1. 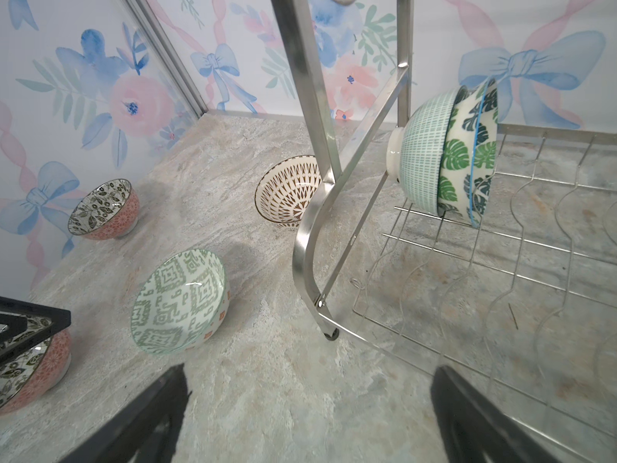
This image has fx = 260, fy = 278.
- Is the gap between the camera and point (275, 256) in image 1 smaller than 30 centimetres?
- Nope.
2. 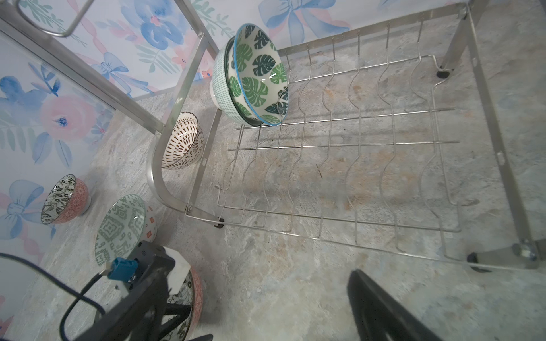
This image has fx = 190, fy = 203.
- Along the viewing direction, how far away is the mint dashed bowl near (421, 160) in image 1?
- About 22.2 centimetres.
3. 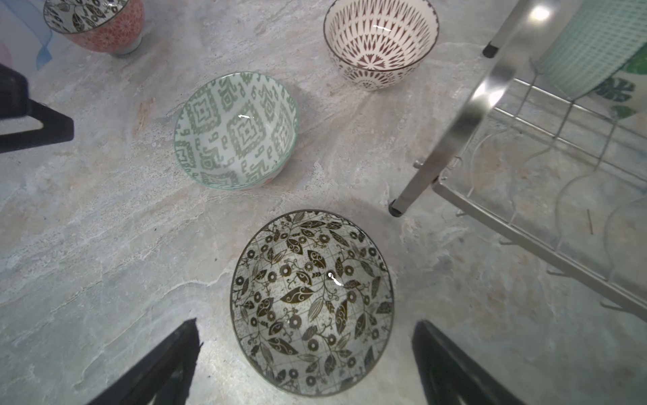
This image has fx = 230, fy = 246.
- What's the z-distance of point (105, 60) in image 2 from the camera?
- About 55.2 centimetres.
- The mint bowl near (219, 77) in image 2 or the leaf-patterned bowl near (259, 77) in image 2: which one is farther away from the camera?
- The leaf-patterned bowl.
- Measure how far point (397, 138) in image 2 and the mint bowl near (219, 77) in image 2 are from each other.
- About 24.6 centimetres.
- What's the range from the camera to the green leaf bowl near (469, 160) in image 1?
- About 19.4 centimetres.
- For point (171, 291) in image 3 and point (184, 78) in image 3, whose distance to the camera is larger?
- Point (184, 78) in image 3.
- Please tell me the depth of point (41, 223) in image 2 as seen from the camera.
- About 54.1 centimetres.
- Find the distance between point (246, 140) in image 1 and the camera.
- About 54.7 centimetres.
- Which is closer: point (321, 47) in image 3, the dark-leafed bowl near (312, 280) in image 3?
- The dark-leafed bowl near (312, 280) in image 3.
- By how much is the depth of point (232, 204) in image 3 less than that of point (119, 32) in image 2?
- 21.7 centimetres.
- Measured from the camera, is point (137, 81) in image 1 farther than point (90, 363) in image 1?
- Yep.
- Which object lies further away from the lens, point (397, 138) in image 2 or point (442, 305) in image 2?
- Point (397, 138) in image 2.
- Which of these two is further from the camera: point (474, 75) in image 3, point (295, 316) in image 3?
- Point (474, 75) in image 3.
